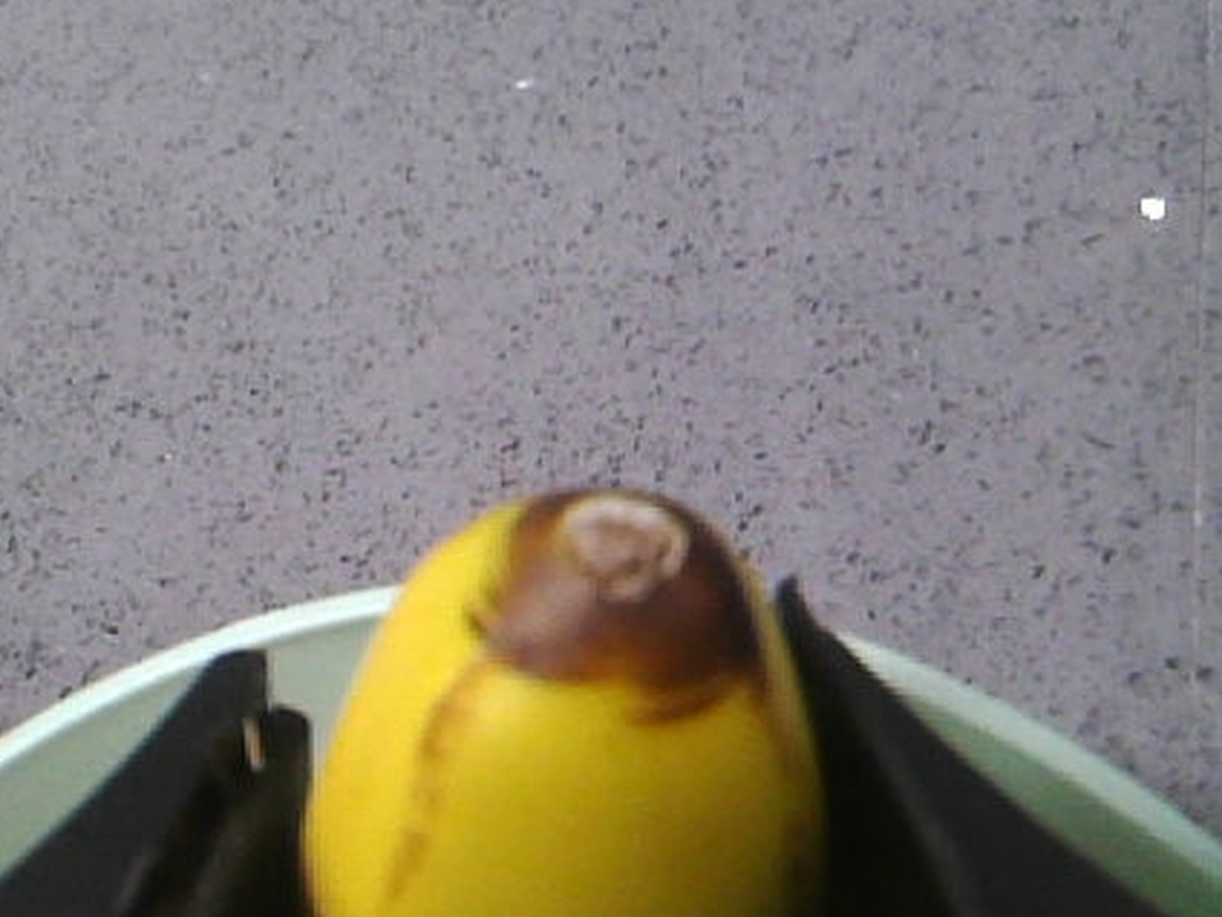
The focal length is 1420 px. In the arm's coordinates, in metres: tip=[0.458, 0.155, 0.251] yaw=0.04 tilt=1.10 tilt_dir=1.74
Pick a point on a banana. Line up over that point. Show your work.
Banana: pixel (563, 814)
Going straight down, the gripper lands at: (538, 751)
Gap right in the image ~ 0.009 m
Gap up in the image ~ -0.019 m
Image right, in the arm's axes = (cos(yaw), sin(yaw)) = (cos(0.04), sin(0.04)) = (0.999, 0.040)
Image up, in the arm's axes = (-sin(yaw), cos(yaw)) = (-0.040, 0.999)
Move = gap right * image right + gap up * image up = 0.009 * (0.999, 0.040) + (-0.019) * (-0.040, 0.999) = (0.010, -0.019) m
Target = tip + move = (0.458, 0.155) + (0.010, -0.019) = (0.468, 0.136) m
Length of the move = sqrt(0.010**2 + (-0.019)**2) = 0.021 m
Already lined up (within 0.02 m)? 0.021 >= 0.02, so no
